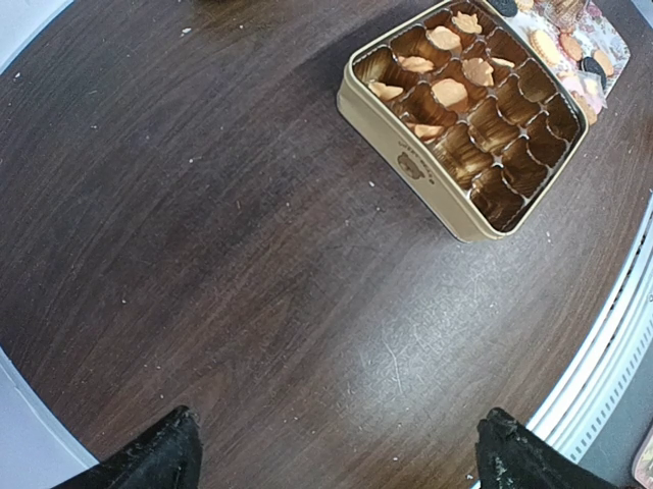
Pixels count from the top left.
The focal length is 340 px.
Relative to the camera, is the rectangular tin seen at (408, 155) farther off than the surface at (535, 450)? Yes.
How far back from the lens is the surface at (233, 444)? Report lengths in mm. Approx. 254 millimetres.
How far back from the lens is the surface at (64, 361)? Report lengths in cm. Approx. 23.5 centimetres.
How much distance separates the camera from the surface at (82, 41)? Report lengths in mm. Approx. 248 millimetres.
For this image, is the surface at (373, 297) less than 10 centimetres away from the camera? No.
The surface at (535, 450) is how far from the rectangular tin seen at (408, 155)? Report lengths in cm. Approx. 22.6 centimetres.
